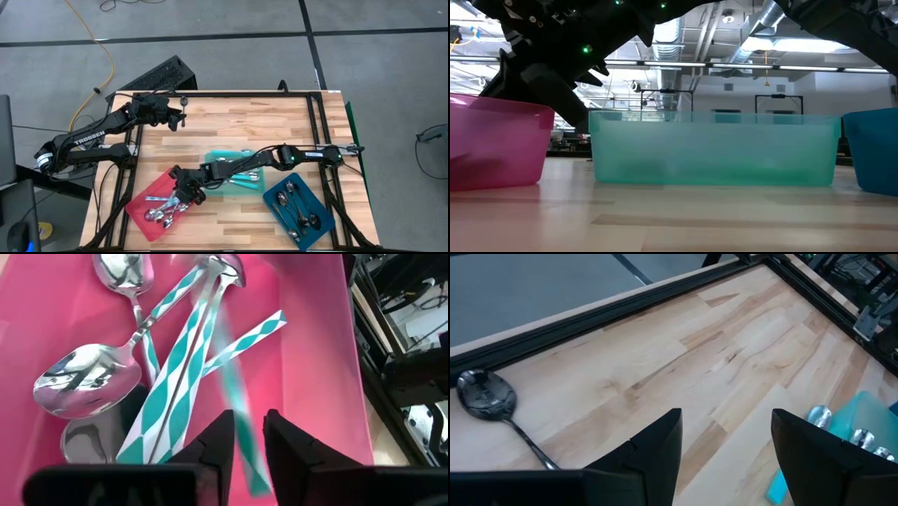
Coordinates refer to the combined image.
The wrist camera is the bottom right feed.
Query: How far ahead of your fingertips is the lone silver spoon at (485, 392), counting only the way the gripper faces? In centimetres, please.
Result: 11.4 cm
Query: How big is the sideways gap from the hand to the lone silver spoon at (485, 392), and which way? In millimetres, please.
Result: 210 mm to the left
